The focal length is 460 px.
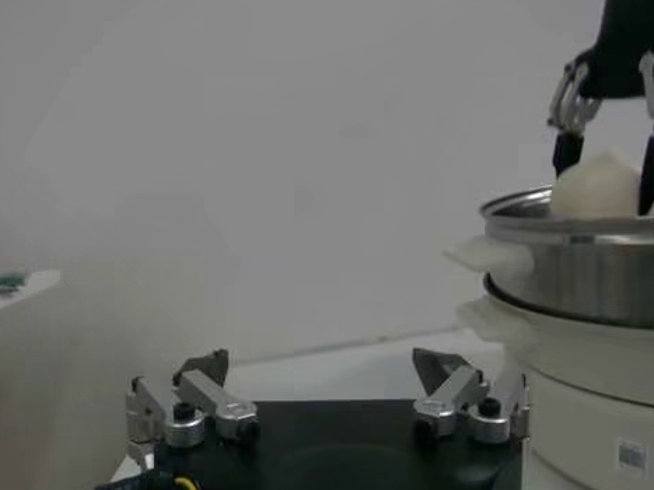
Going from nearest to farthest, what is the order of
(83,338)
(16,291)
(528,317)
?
1. (528,317)
2. (16,291)
3. (83,338)

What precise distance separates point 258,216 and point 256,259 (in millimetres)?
68

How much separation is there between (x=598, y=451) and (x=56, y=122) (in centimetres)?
75.8

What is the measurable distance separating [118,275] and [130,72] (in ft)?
1.006

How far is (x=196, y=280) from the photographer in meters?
0.712

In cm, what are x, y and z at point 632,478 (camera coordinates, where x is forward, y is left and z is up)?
(33.3, -21.4, -16.4)

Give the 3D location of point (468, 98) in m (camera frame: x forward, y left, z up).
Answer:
(0.688, -0.206, 0.214)

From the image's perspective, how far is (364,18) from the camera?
0.665 meters

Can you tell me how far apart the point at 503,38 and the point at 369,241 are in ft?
1.148

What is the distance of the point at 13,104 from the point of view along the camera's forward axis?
65.3 cm

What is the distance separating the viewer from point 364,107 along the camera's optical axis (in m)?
0.683

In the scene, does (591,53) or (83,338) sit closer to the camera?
(591,53)

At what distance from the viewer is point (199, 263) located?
2.321 ft

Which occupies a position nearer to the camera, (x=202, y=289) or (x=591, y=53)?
(x=591, y=53)

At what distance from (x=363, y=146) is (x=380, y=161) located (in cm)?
3.4

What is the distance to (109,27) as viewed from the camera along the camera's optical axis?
2.116ft

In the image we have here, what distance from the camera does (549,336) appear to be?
0.362 m

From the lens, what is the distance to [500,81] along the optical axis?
2.252 feet

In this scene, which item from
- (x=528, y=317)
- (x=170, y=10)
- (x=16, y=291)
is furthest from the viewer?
(x=170, y=10)

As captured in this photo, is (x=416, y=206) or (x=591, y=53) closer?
(x=591, y=53)

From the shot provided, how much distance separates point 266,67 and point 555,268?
494 mm

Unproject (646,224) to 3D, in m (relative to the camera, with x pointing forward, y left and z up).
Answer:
(0.292, -0.195, 0.012)

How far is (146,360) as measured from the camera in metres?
0.729
